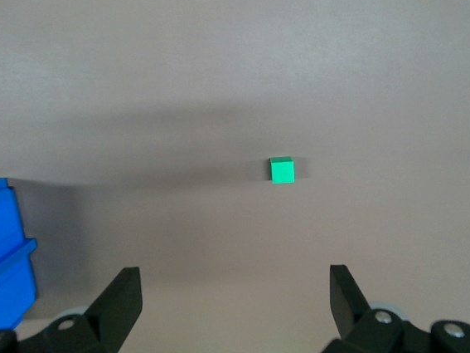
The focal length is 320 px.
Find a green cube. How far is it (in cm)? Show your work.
Pixel: (282, 166)
Opposite edges: (281, 157), (283, 183)
Size in the image = sqrt((283 - 281)^2 + (183 - 157)^2) = 26 px
Real size: about 4.1 cm
Distance = focal length * real size / size in the image = 320 * 4.1 / 26 = 50.5 cm
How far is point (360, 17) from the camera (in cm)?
48.6
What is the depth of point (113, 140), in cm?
53.3
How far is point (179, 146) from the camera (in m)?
0.536
